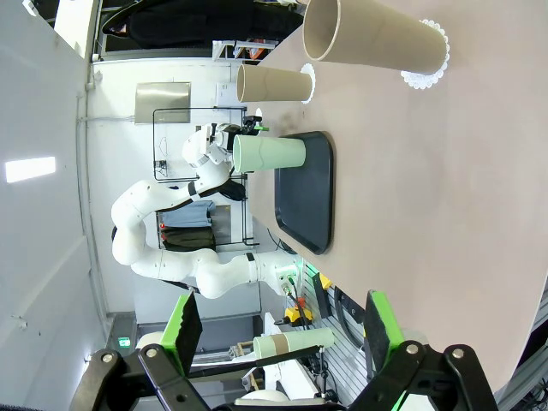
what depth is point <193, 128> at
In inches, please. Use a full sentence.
Looking through the camera, point <193, 128> is about 164.7 inches away.
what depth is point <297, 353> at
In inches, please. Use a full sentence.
Looking through the camera, point <297, 353> is about 32.9 inches away.
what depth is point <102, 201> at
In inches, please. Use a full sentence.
Looking through the camera, point <102, 201> is about 157.5 inches away.
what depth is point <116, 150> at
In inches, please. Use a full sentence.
Looking through the camera, point <116, 150> is about 154.5 inches away.
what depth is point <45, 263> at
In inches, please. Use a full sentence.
Looking through the camera, point <45, 263> is about 101.4 inches away.
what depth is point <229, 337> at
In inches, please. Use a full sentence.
Looking through the camera, point <229, 337> is about 214.7 inches away.
